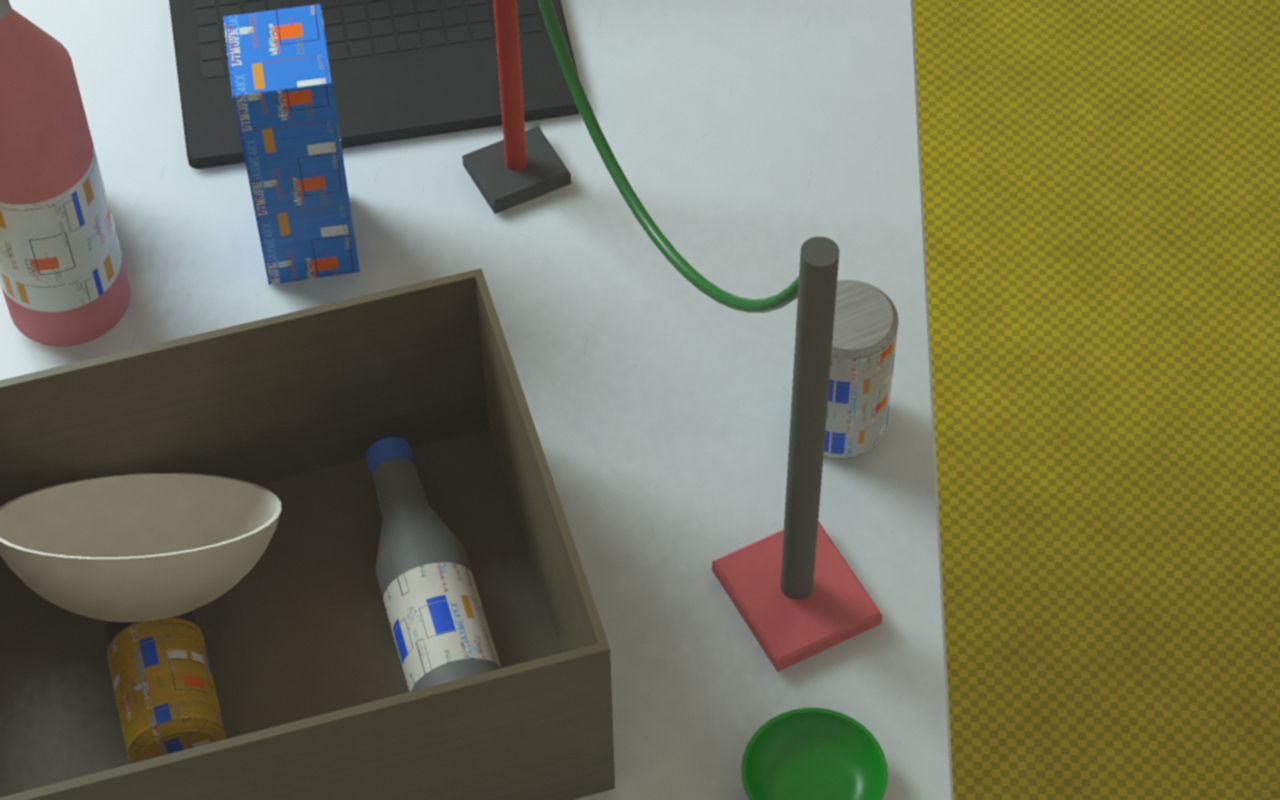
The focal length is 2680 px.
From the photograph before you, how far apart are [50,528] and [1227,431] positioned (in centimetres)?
136.4

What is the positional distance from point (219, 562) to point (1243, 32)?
175.3 cm

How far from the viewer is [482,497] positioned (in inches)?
72.10

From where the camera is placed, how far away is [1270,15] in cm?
304.4

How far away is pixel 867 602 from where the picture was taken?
1.764 meters

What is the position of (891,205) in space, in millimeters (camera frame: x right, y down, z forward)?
(186, -144, 1988)

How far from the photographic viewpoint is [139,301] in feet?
6.366

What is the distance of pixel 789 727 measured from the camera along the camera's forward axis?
1.710 metres

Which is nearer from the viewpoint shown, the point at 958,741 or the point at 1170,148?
the point at 958,741

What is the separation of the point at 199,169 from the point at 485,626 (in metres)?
0.495

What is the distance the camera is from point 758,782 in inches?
66.57

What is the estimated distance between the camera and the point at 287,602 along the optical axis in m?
1.782

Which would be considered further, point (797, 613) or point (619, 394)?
point (619, 394)

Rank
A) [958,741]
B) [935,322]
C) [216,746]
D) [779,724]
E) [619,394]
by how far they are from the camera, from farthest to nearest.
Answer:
[935,322], [958,741], [619,394], [779,724], [216,746]

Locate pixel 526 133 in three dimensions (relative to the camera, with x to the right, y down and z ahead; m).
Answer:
(-0.085, -0.200, 2.014)

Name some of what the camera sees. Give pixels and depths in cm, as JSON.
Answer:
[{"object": "box", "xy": [291, 142], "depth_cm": 183.3}, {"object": "bowl", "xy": [137, 530], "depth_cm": 177.2}]

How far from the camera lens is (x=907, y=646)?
176.1cm

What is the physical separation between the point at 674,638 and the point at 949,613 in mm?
853
